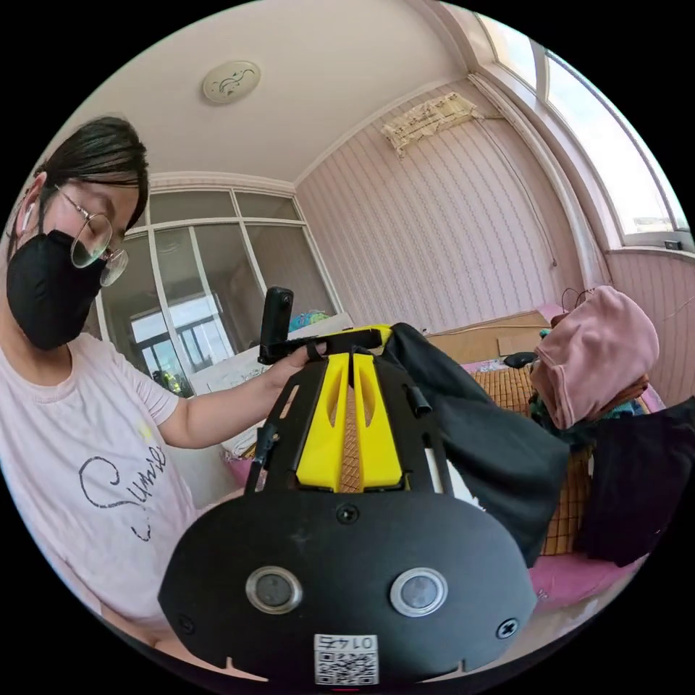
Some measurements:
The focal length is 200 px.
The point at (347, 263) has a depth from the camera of 227.0 cm.
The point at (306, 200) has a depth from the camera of 219.1 cm.
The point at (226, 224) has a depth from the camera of 165.3 cm.
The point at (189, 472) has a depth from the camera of 111.4 cm.
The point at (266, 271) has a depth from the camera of 204.9 cm.
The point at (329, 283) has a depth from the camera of 251.2 cm.
